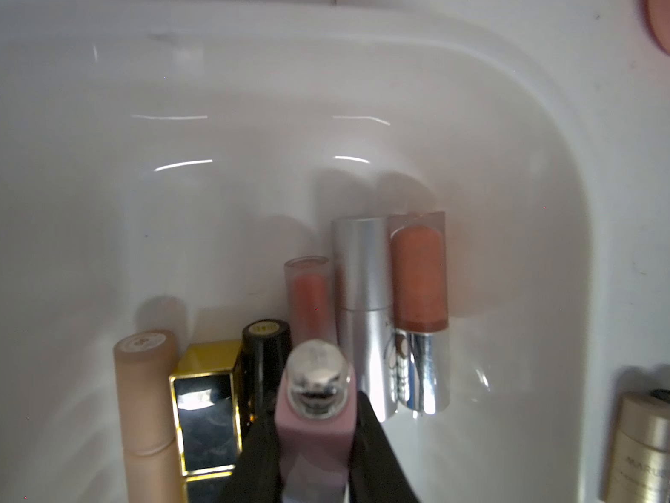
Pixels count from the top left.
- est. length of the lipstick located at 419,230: 7.5 centimetres
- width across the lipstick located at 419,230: 2.2 centimetres
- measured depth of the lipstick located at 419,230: 11.1 centimetres
